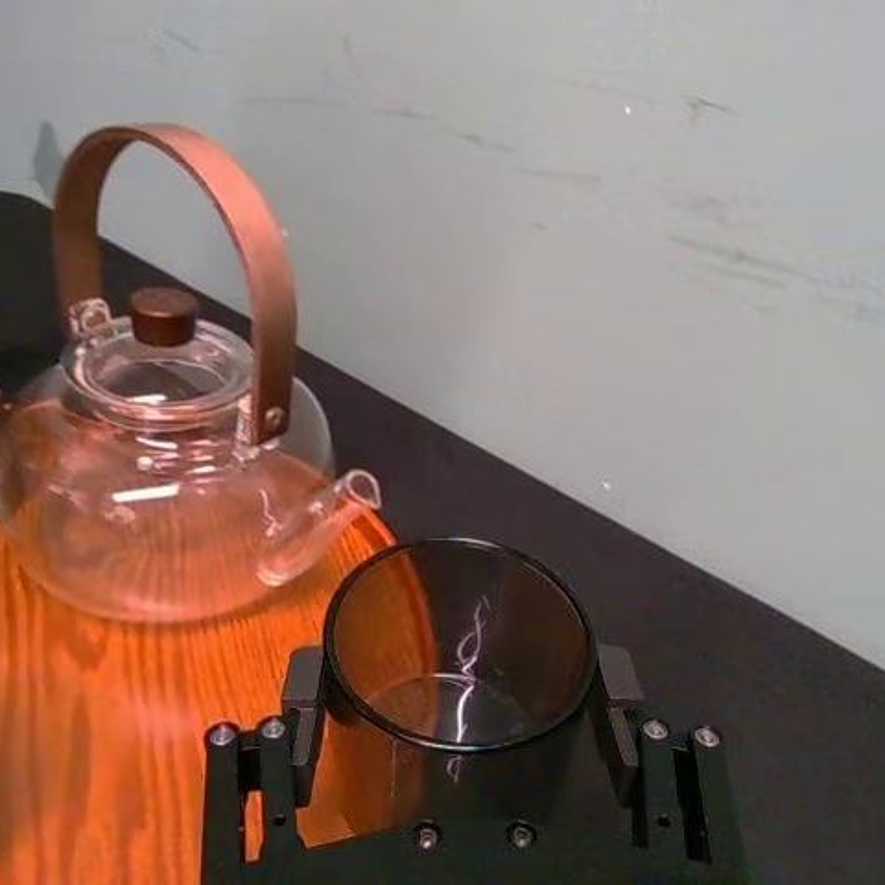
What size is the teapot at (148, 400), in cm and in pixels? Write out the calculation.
Physical size ≈ 18.8 cm
Opposite edges: (62, 176), (230, 611)
Size in pixels = √((230 − 62)² + (611 − 176)²) = 466 px
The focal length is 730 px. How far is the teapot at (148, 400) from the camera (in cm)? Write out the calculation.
Distance from the camera = focal length × physical size / size in pixels = 730 × 18.8 / 466 = 29.5 cm
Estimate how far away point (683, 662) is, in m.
0.338
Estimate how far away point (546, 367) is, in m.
0.435
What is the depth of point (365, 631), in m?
0.195
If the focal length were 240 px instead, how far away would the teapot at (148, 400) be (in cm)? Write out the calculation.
Distance from the camera = focal length × physical size / size in pixels = 240 × 18.8 / 466 = 9.7 cm
